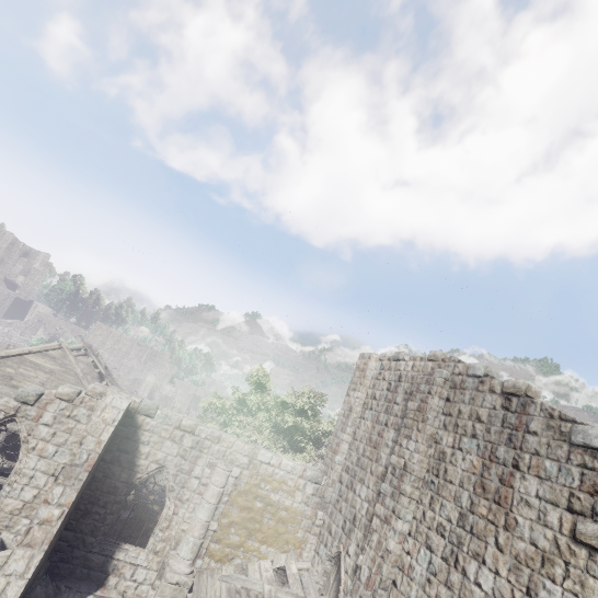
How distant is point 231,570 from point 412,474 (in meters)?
8.22

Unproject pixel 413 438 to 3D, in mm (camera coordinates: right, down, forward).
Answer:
(3902, 4801, 11804)

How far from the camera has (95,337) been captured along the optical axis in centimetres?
7996

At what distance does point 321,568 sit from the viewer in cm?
1356

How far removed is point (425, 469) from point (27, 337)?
86170mm

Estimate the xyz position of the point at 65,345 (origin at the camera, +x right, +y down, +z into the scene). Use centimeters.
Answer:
(-1357, 280, 2038)

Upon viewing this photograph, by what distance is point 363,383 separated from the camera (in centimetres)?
1652

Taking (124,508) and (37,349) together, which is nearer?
(124,508)

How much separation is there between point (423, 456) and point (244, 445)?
23.4 ft

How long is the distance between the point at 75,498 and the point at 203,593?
596cm

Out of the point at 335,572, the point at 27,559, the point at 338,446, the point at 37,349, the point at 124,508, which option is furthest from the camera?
the point at 37,349

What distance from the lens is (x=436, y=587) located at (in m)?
9.07

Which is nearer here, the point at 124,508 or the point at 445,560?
the point at 445,560

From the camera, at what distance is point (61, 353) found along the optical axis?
20026 millimetres

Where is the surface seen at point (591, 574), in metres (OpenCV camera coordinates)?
(5.60, 5.29, 6.56)

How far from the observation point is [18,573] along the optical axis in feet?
28.5

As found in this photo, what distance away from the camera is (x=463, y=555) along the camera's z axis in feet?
29.0

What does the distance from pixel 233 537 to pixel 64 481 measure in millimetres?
7106

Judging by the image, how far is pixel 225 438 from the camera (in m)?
14.3

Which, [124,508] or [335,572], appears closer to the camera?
[335,572]

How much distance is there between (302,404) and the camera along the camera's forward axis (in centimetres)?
2240

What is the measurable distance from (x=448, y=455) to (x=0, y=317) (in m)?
96.3

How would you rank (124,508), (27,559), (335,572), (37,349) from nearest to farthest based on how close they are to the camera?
1. (27,559)
2. (335,572)
3. (124,508)
4. (37,349)
